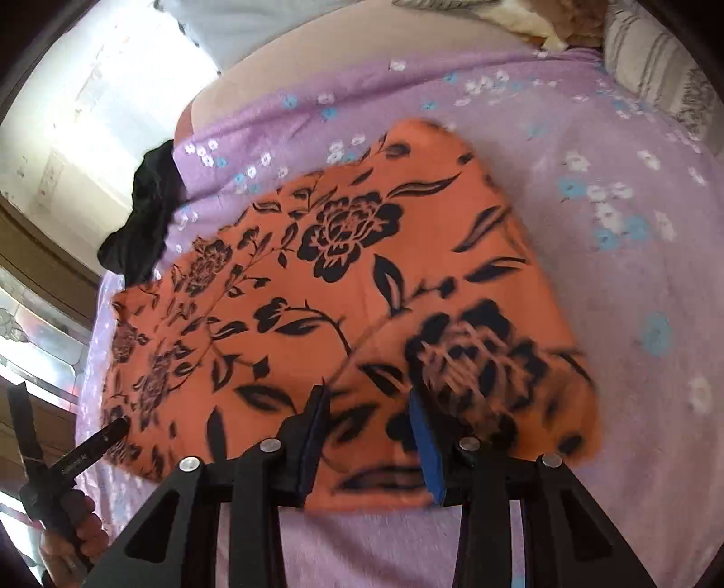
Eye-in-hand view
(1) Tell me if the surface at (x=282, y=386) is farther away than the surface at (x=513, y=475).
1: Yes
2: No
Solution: 1
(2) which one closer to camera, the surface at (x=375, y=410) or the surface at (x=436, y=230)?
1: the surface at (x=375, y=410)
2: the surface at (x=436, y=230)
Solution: 1
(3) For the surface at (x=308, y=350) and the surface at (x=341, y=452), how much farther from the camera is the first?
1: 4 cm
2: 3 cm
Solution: 2
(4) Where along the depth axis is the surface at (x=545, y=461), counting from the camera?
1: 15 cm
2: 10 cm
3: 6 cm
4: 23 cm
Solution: 3
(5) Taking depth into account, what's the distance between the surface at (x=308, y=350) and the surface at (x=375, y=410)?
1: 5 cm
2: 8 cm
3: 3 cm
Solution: 1
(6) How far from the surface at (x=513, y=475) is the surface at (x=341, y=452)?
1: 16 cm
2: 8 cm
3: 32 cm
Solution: 2
